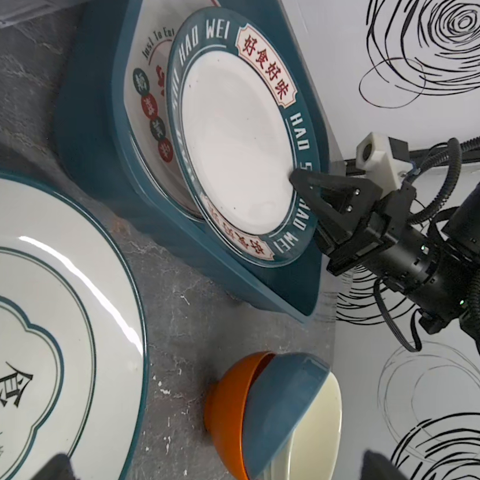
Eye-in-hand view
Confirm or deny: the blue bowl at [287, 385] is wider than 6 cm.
no
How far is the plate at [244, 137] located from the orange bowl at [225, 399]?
21.6 cm
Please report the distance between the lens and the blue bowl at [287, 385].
31.5 cm
